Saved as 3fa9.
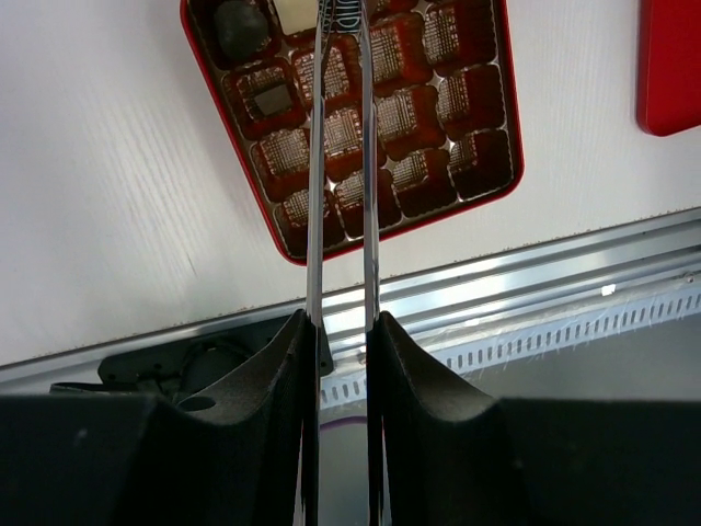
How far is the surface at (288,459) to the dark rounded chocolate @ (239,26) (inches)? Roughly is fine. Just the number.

10

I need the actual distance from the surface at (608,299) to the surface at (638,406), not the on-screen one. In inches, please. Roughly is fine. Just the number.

19

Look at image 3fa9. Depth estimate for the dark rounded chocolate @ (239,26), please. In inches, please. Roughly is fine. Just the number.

10

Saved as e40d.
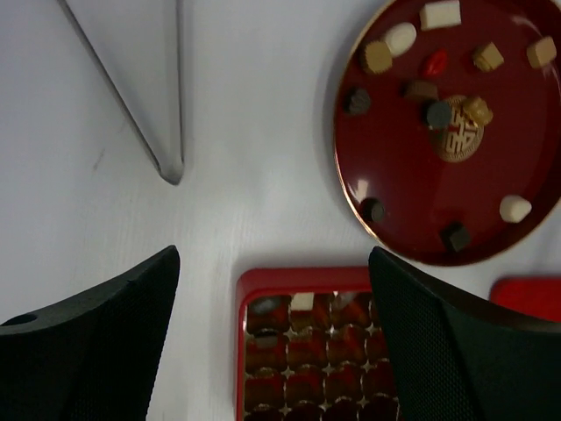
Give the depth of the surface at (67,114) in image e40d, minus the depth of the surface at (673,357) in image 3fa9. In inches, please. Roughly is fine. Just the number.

-8

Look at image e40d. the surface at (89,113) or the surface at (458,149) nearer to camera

surface at (89,113)

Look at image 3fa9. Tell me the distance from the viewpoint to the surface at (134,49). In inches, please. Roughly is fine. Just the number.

11

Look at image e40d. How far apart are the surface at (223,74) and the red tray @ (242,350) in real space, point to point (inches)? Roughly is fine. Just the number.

10

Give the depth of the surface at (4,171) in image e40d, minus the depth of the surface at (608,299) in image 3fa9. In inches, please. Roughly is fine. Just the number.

-6

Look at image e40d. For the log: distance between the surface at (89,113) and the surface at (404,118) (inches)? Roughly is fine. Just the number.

12

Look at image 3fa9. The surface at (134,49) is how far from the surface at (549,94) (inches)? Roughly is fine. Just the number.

12

